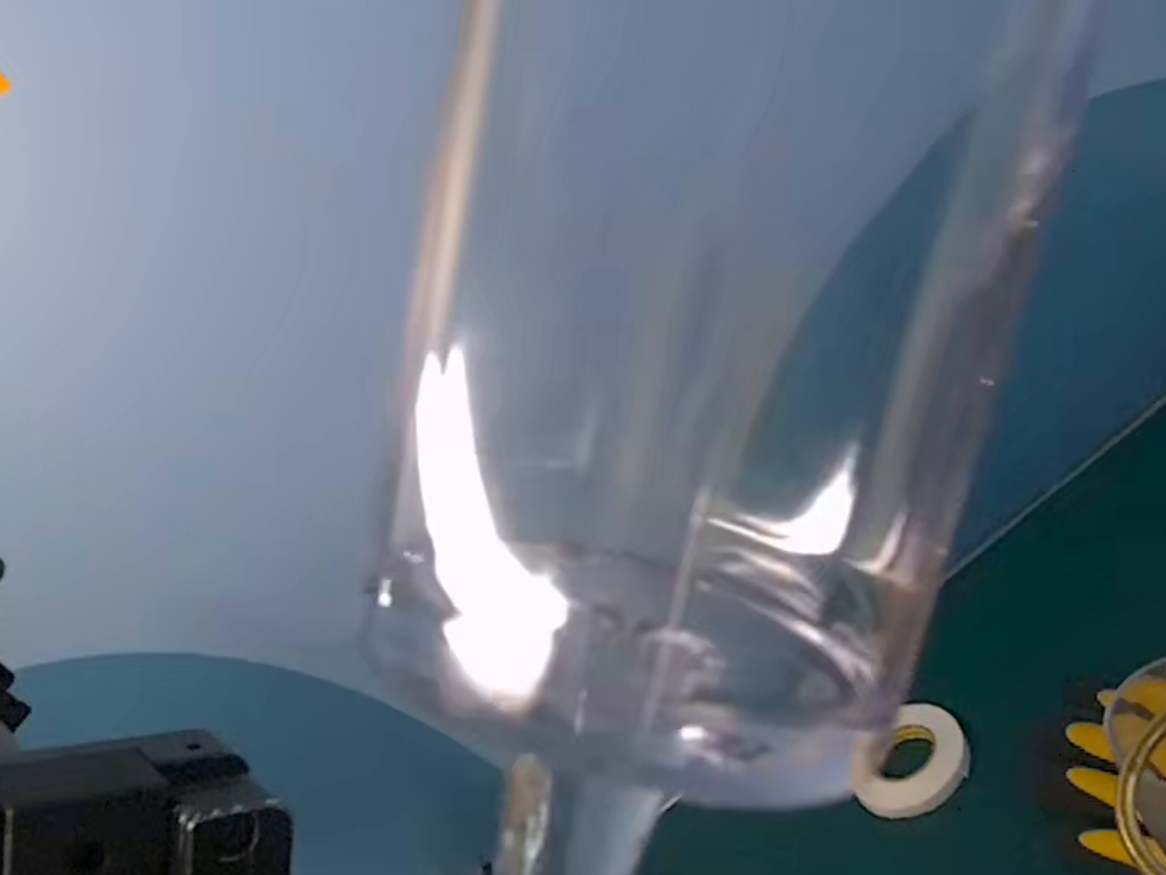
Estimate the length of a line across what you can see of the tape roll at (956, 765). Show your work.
True size ≈ 7.6 cm
Edge pixels: (864, 808), (958, 722)
Apparent size = √((958 - 864)² + (808 - 722)²) = 127 px
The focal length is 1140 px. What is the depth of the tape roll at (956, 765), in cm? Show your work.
Depth = focal length · true size / apparent size = 1140 · 7.6 / 127 = 68.2 cm
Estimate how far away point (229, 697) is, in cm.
79.1
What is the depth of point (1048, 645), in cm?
71.3
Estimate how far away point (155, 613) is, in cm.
75.7
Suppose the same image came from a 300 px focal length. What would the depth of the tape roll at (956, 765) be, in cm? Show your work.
Depth = focal length · true size / apparent size = 300 · 7.6 / 127 = 18.0 cm
